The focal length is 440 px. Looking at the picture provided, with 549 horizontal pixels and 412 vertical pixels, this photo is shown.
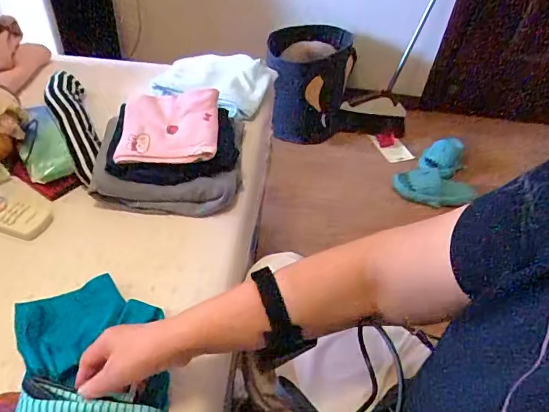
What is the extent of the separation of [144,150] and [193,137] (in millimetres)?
79

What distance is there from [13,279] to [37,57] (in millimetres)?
594

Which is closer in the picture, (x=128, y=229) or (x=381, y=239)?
(x=381, y=239)

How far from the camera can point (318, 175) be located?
1.675 metres

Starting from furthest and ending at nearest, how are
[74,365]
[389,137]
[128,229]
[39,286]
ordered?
[389,137] > [128,229] > [39,286] > [74,365]

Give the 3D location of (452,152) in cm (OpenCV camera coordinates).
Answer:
(69.8, -20.9, 175.0)

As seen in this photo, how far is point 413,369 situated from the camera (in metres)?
0.526

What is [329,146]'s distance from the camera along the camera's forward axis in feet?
5.667

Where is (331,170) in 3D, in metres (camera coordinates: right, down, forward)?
(0.218, -0.137, 1.715)

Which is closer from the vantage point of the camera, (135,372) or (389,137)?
(135,372)

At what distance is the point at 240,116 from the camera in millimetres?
874

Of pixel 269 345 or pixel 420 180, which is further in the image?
pixel 420 180

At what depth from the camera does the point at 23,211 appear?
26.00 inches

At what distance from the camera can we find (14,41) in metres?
0.933

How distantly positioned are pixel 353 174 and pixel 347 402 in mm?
1283

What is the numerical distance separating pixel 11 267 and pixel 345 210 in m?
1.304

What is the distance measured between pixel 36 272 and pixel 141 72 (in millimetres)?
586

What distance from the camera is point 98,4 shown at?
1841 mm

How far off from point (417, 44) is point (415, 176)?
533 millimetres

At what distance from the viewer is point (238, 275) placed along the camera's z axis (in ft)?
2.177

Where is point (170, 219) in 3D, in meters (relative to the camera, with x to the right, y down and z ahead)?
(-0.162, 0.022, 0.683)

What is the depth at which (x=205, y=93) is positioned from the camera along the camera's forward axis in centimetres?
75.3

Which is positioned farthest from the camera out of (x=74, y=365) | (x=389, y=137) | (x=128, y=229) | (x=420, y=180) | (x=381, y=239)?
(x=389, y=137)
